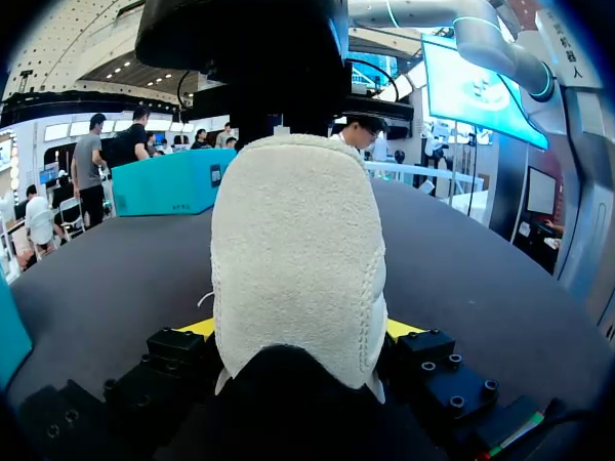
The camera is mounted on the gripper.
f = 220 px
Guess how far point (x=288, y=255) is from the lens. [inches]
2.4 in
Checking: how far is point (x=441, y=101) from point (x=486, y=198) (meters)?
1.085 m
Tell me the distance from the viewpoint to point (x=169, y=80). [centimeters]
464.4 cm
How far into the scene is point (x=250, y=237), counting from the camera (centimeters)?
6.3 cm
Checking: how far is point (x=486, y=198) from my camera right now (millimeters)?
1506 mm
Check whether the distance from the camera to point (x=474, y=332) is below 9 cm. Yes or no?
No
